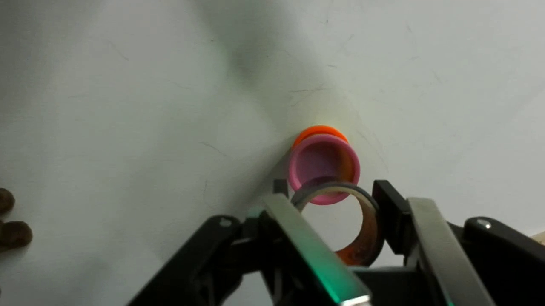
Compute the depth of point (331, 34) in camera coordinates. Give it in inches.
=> 11.6
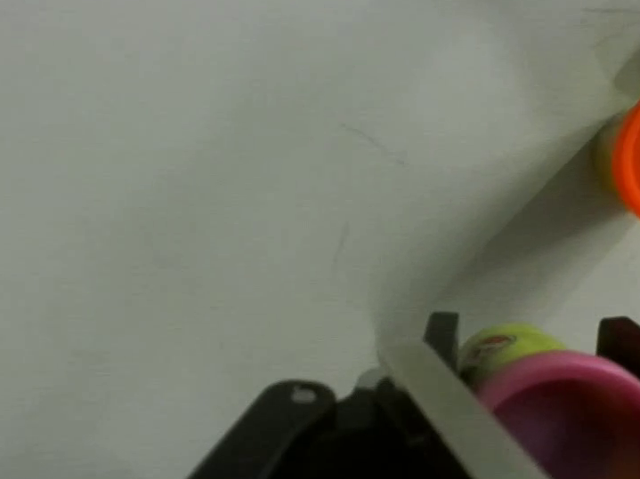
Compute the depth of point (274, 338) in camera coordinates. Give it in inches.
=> 11.1
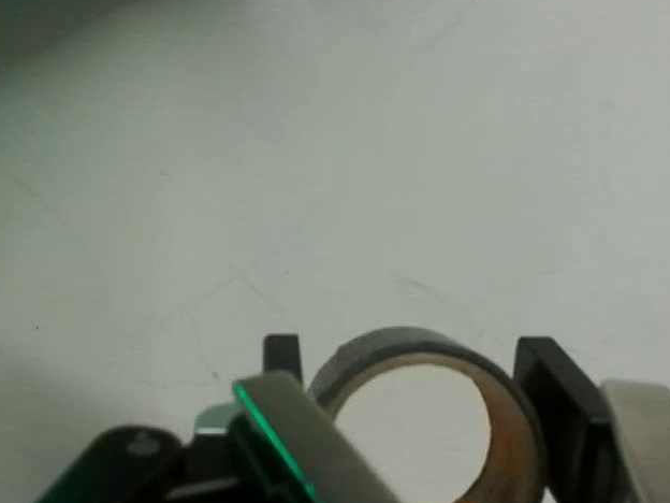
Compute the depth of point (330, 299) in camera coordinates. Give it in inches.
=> 10.3
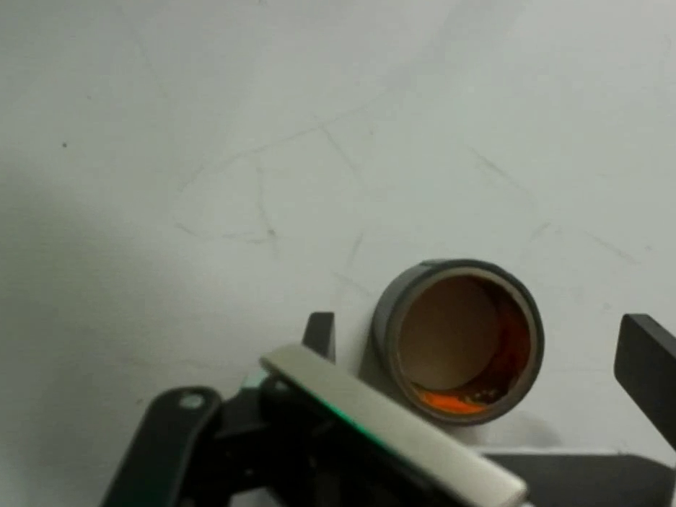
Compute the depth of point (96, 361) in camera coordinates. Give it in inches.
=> 6.5
